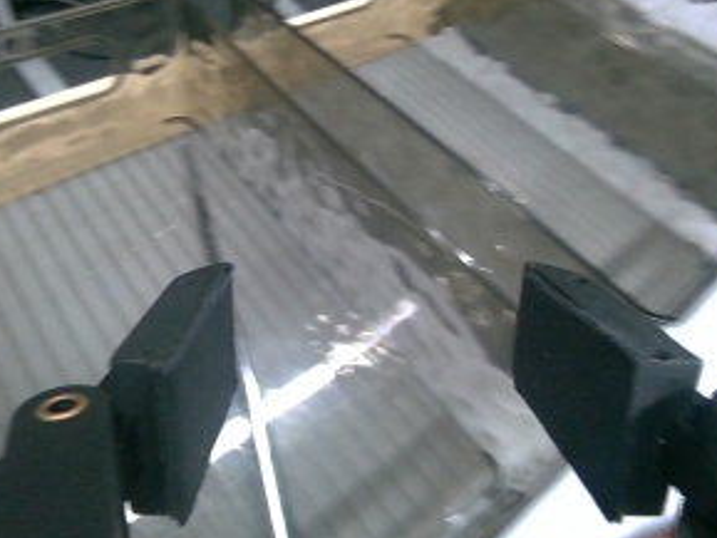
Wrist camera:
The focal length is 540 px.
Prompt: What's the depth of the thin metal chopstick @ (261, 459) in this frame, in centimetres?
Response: Looks like 20.3 centimetres.

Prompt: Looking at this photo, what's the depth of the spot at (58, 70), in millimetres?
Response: 242 millimetres from the camera.

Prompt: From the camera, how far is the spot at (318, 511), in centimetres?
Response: The depth is 19.6 centimetres.

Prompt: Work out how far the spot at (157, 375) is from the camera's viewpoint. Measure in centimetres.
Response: The spot at (157, 375) sits about 6.6 centimetres away.

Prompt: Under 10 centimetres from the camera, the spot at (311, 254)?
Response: No.

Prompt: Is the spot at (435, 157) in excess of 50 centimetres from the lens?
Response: No.

